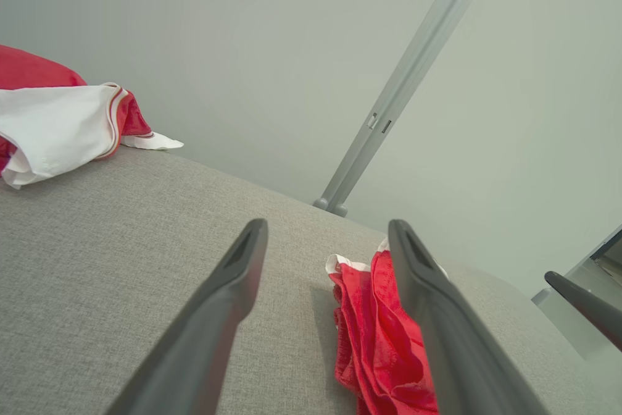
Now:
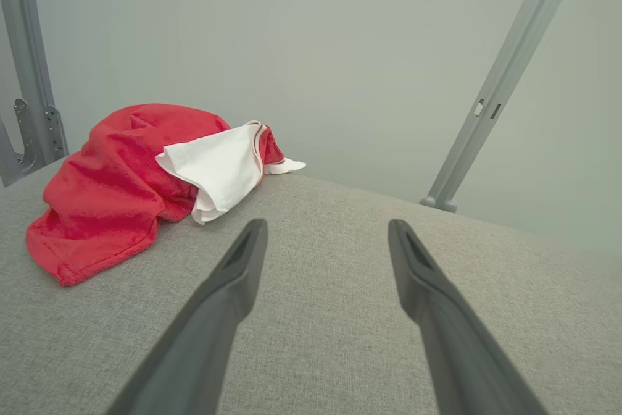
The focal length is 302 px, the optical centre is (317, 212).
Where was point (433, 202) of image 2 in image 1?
[326, 204]
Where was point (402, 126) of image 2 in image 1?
[301, 125]
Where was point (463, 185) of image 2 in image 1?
[354, 191]
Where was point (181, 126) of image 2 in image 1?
[17, 73]
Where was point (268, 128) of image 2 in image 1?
[130, 95]
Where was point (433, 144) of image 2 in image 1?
[329, 148]
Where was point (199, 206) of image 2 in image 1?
[11, 166]
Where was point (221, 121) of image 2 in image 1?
[77, 79]
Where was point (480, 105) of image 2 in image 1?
[373, 118]
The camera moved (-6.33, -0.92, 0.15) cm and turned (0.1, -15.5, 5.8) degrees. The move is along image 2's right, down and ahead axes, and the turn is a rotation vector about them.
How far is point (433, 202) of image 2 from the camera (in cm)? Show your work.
Same point in image 1: (326, 204)
Lens distortion: small
Without the rotation = (326, 204) rotated by (-0.1, 15.5, -5.8) degrees = (409, 199)
Shift in x = 409 - 433 = -24 px
Pixels from centre = 409 - 317 = 92 px
Depth = (focal length * move right - pixels from centre * move ahead) / shift = (302 * (-6.33) - 92 * 0.15) / (-24) = (-1911.66 - 13.8) / (-24) = -1925.46 / (-24) = 80.2 cm
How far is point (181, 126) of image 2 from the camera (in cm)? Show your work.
Same point in image 1: (17, 73)
Lens distortion: too large to triangulate
Depth by eye ~ 35.2 cm
